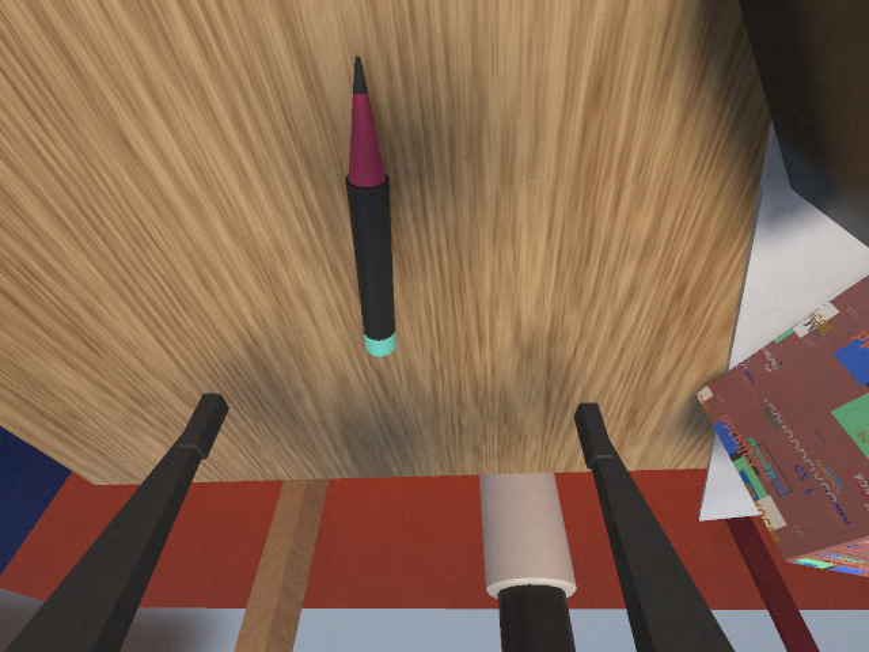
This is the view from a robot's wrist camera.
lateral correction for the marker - left
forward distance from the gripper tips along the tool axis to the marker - 4.3 cm
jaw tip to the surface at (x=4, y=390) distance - 24.0 cm
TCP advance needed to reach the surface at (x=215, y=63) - 5.6 cm
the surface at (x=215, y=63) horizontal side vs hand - left
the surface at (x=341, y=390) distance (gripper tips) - 9.8 cm
